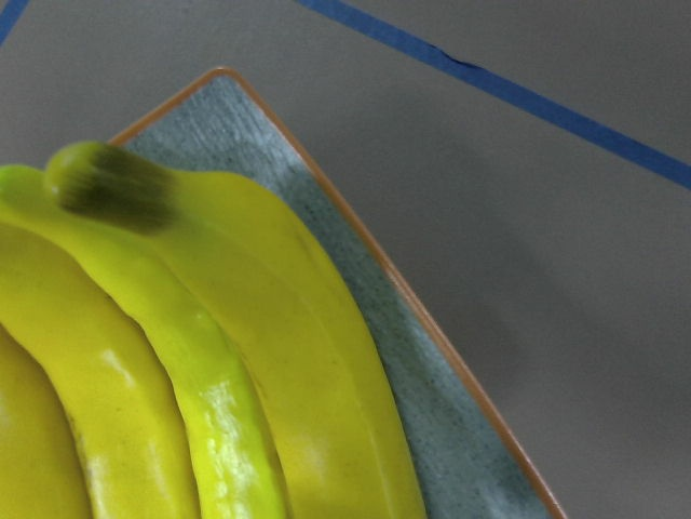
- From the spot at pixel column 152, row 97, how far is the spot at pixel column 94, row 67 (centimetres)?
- I'd say 3.5 cm.
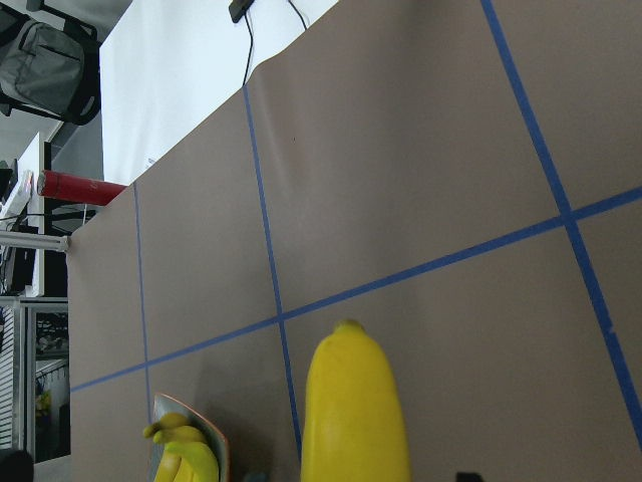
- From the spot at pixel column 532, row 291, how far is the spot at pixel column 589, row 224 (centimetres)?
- I'd say 7.9 cm.
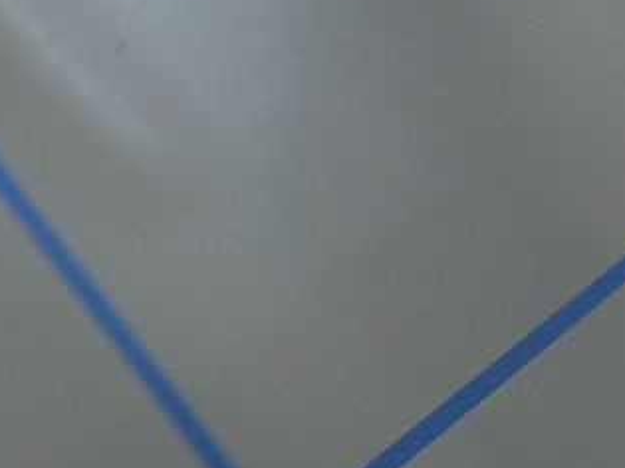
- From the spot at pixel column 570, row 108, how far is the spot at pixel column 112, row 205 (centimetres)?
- I'd say 24.5 cm.
